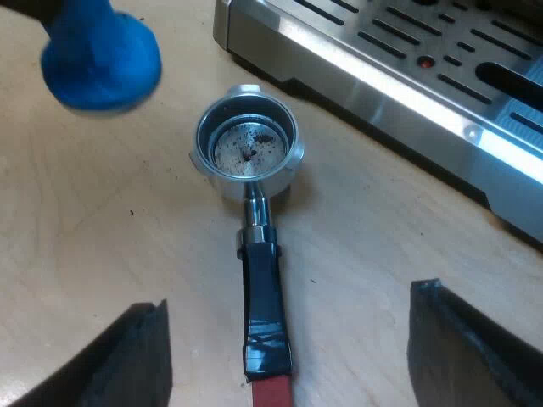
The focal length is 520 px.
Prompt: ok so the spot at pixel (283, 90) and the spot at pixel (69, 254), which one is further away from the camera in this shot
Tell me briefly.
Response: My answer is the spot at pixel (283, 90).

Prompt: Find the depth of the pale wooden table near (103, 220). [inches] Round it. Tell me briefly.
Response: About 14 in from the camera.

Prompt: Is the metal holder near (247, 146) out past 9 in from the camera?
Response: Yep.

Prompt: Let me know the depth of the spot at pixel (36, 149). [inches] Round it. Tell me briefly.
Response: It's roughly 15 in from the lens.

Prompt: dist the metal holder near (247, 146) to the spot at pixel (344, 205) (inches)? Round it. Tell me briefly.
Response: ~3 in

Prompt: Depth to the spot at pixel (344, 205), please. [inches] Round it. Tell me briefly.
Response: Around 13 in.

